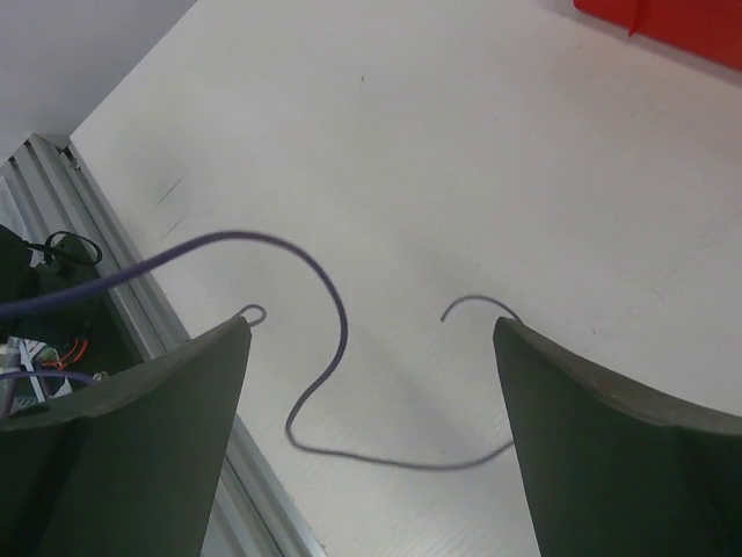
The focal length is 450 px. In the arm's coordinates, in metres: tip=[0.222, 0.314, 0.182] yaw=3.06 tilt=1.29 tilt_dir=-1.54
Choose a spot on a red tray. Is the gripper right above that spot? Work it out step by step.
Red tray: pixel (704, 28)
Where the gripper would land: (461, 395)
Gap right in the image ≈ 0.179 m
Gap up in the image ≈ 0.215 m
Image right, in the arm's axes = (cos(yaw), sin(yaw)) = (cos(3.06), sin(3.06)) = (-0.997, 0.082)
Image up, in the arm's axes = (-sin(yaw), cos(yaw)) = (-0.082, -0.997)
Move = gap right × image right + gap up × image up = 0.179 × (-0.997, 0.082) + 0.215 × (-0.082, -0.997) = (-0.196, -0.200) m
Goal = tip + move = (0.222, 0.314) + (-0.196, -0.200) = (0.026, 0.114) m
Length of the move = √((-0.196)² + (-0.200)²) = 0.280 m
Lined up (within 0.02 m)? 0.280 ≥ 0.02, so no
